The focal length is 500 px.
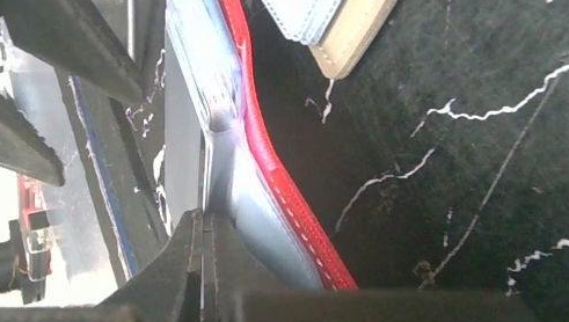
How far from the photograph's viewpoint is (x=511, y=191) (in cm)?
10.3

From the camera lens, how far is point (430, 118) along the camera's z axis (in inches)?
4.55

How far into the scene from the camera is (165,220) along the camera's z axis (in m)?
0.278

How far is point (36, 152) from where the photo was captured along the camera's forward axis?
0.151 m

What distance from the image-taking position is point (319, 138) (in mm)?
149

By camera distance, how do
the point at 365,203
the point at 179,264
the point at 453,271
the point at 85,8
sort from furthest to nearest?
the point at 85,8 → the point at 365,203 → the point at 453,271 → the point at 179,264

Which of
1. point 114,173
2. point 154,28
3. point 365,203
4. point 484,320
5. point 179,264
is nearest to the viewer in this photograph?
point 484,320

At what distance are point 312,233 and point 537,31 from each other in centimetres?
6.0

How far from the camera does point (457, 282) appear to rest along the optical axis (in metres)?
0.117

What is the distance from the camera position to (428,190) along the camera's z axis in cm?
12.0

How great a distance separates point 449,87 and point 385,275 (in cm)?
5.3

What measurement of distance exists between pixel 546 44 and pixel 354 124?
5.2 cm

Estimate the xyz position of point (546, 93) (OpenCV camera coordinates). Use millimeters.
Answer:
(45, -12, 94)

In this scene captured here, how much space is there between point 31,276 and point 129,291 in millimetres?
1024

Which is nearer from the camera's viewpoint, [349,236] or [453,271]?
[453,271]

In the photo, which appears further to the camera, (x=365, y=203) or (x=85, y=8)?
(x=85, y=8)

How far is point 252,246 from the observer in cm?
13.3

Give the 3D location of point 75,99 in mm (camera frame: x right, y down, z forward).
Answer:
(-181, -54, 414)

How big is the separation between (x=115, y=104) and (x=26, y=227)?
62.2 cm

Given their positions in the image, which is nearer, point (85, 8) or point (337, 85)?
point (337, 85)

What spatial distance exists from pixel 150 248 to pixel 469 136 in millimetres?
258

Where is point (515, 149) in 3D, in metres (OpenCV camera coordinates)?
(0.043, -0.002, 0.101)

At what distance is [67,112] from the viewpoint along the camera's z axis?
1.498 ft
